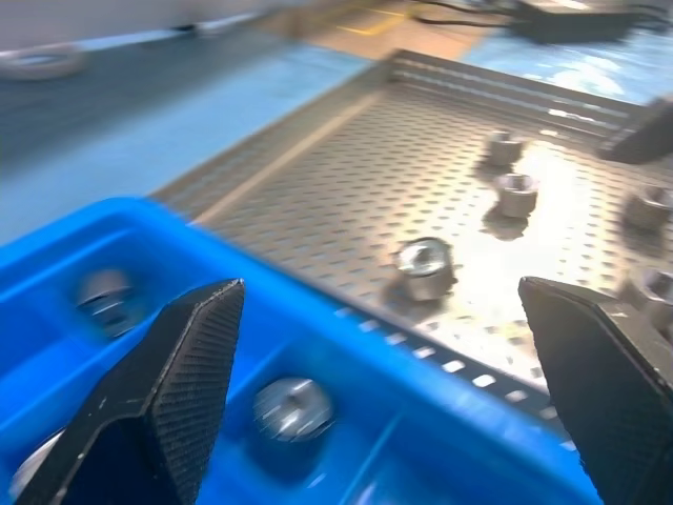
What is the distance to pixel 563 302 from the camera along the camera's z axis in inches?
3.36

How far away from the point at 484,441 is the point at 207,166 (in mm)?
273

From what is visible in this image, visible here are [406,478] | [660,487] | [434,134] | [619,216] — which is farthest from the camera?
[434,134]

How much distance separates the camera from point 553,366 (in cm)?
8.9

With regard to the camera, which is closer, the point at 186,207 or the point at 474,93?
the point at 186,207

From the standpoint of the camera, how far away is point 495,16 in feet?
2.689

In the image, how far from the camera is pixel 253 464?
6.57 inches

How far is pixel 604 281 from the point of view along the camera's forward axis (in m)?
0.289

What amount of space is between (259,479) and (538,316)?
0.420 feet

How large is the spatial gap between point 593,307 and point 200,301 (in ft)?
0.250

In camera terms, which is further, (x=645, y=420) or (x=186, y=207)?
(x=186, y=207)

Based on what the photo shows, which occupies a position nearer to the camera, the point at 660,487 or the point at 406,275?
the point at 660,487

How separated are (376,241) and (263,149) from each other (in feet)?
0.462

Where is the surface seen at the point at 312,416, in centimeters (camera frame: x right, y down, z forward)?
(-1.0, 6.6, 17.2)

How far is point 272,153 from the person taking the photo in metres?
0.379

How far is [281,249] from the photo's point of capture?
0.299 meters

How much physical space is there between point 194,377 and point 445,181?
0.339 m

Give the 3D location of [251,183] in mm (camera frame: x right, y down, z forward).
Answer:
(-73, -64, 355)

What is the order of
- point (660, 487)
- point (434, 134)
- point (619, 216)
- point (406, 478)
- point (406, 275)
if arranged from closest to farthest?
point (660, 487) → point (406, 478) → point (406, 275) → point (619, 216) → point (434, 134)

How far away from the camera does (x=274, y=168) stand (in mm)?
374

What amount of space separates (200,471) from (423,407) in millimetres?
101

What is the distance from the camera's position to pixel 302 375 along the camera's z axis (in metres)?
0.187

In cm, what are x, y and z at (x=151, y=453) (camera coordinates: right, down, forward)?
(-2.8, 3.0, 6.2)
